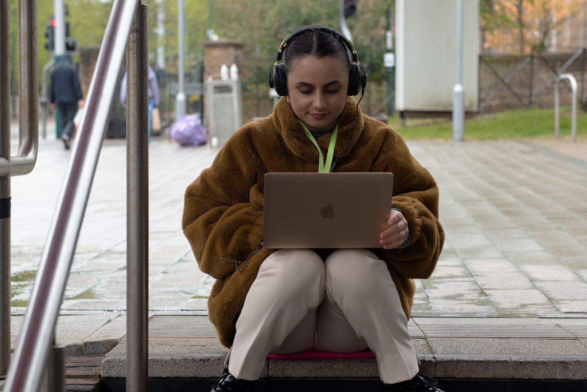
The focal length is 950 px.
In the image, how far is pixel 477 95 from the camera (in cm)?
1935

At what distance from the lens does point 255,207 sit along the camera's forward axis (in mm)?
2961

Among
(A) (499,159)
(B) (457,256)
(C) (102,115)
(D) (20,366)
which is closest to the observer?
(D) (20,366)

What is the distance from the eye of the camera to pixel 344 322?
9.65 ft

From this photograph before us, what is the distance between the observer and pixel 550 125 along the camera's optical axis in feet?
66.2

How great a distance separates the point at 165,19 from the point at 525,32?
54.4 ft

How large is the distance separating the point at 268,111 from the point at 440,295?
2083 cm

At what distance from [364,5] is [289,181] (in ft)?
96.4

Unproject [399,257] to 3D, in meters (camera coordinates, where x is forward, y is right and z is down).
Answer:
(2.88, 0.32, 0.19)

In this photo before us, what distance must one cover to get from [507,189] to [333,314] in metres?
6.96

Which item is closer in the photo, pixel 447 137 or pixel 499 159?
pixel 499 159

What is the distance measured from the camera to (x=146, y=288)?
2.77 m

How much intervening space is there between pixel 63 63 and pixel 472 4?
8.08m

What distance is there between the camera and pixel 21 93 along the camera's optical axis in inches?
128

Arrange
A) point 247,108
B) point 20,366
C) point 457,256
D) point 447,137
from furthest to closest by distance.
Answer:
point 247,108, point 447,137, point 457,256, point 20,366

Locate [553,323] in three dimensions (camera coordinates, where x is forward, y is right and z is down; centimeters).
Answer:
(365, 100, 49)

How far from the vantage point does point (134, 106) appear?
9.01 ft

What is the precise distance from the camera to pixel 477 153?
14360 millimetres

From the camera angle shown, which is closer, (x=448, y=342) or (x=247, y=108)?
(x=448, y=342)

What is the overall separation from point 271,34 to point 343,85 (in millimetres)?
27142

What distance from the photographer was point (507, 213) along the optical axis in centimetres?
784

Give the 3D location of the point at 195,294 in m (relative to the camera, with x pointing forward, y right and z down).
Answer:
(4.59, -0.47, 0.47)

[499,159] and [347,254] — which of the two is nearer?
[347,254]
